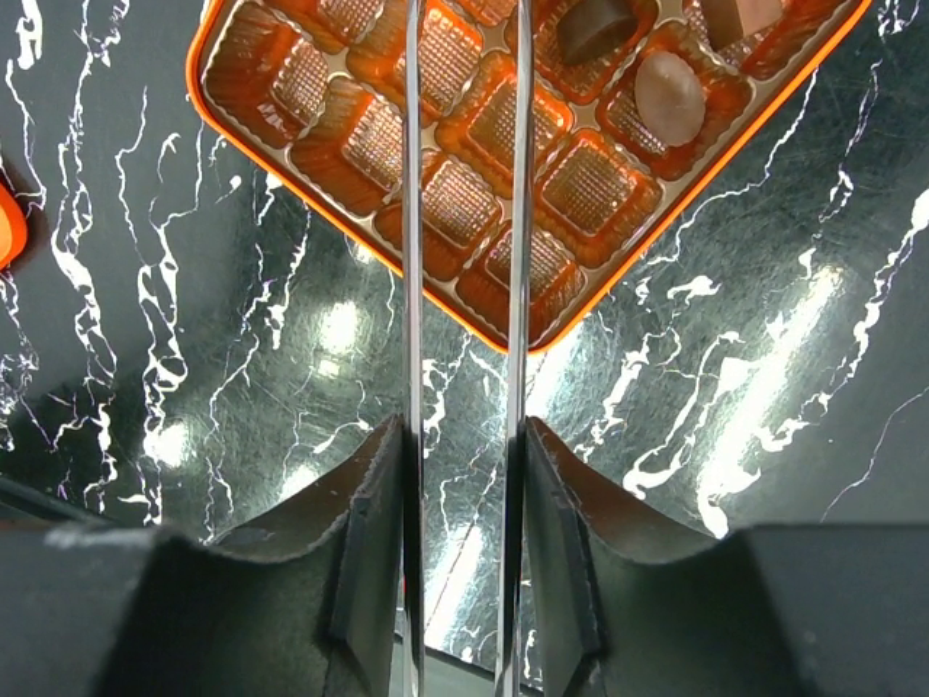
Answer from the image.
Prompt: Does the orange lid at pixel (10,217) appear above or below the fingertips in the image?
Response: above

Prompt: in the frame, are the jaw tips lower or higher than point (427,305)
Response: lower

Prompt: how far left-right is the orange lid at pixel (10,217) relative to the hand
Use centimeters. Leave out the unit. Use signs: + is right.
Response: -25.1

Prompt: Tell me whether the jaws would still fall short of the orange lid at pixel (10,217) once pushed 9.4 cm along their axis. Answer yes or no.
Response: yes

